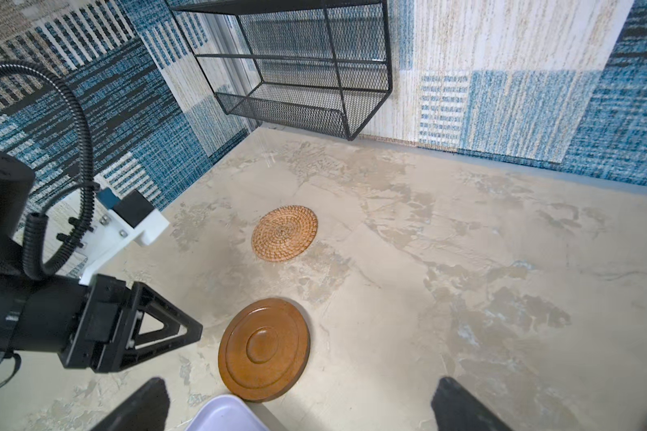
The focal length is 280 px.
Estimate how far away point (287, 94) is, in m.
0.596
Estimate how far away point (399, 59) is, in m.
0.425
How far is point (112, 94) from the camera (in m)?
0.515
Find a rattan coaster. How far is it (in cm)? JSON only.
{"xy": [285, 230], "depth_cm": 42.8}
